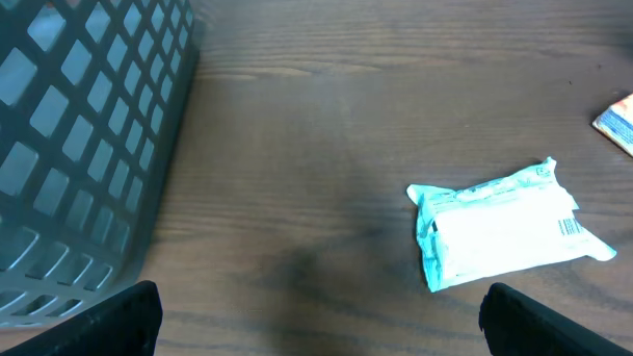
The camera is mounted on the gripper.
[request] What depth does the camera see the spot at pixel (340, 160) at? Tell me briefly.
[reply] Roughly 307mm.
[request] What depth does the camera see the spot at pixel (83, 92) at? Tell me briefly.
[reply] Roughly 193mm.
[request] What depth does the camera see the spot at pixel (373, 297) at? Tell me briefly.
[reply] Roughly 245mm.
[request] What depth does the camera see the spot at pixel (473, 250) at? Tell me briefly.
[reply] Roughly 235mm.
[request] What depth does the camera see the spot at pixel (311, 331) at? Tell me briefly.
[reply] Roughly 238mm.
